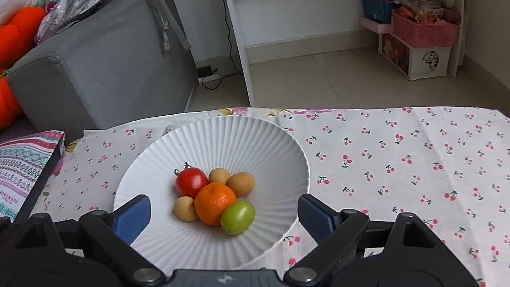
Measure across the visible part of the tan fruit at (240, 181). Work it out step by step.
Physical size: about 2.5 cm
Opposite edges: (234, 174), (250, 192)
Apparent size = sqrt((250 - 234)^2 + (192 - 174)^2) = 24 px
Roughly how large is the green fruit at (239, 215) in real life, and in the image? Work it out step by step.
Physical size: about 3.4 cm
Opposite edges: (225, 230), (251, 204)
Apparent size = sqrt((251 - 225)^2 + (230 - 204)^2) = 37 px
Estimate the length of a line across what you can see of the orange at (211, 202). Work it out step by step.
Physical size: about 4.3 cm
Opposite edges: (201, 220), (224, 184)
Apparent size = sqrt((224 - 201)^2 + (220 - 184)^2) = 43 px
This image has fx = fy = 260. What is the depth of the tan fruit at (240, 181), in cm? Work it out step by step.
Distance = focal length * physical size / apparent size = 260 * 2.5 / 24 = 27.1 cm
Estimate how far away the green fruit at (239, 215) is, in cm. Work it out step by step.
Distance = focal length * physical size / apparent size = 260 * 3.4 / 37 = 23.9 cm
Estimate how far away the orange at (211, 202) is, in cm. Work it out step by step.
Distance = focal length * physical size / apparent size = 260 * 4.3 / 43 = 26.0 cm
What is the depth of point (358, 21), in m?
1.141
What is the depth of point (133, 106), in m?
0.614
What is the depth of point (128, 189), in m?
0.293
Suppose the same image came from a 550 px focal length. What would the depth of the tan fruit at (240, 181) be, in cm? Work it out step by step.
Distance = focal length * physical size / apparent size = 550 * 2.5 / 24 = 57.3 cm
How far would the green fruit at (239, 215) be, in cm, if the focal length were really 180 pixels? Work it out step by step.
Distance = focal length * physical size / apparent size = 180 * 3.4 / 37 = 16.5 cm
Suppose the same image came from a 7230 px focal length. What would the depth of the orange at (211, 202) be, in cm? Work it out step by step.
Distance = focal length * physical size / apparent size = 7230 * 4.3 / 43 = 723.0 cm
